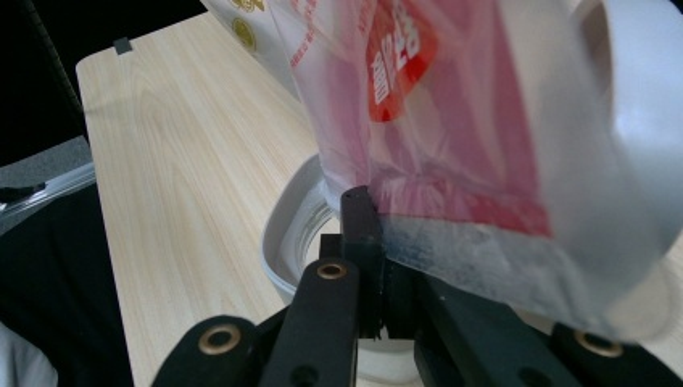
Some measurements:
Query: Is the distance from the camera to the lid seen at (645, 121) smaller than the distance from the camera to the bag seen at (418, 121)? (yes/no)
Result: yes
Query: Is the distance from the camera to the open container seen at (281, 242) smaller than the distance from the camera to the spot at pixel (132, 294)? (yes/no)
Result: yes
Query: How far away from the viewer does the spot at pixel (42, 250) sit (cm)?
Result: I'd estimate 36.1 cm.
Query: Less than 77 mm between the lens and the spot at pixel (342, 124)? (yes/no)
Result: no
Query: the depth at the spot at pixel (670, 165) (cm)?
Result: Its depth is about 4.7 cm.
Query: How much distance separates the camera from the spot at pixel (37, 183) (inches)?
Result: 48.8 in or so.
